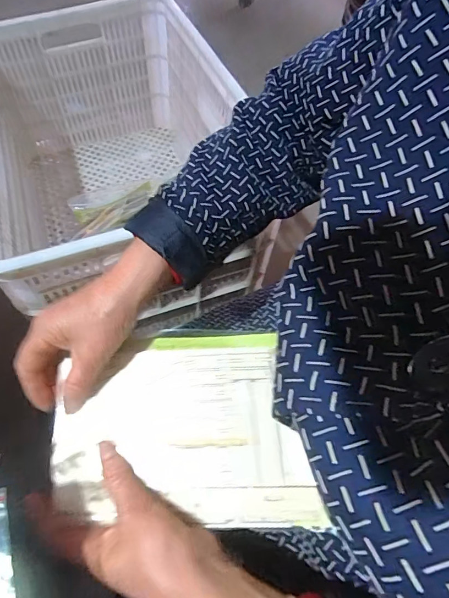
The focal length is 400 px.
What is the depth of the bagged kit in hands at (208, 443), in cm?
31.7
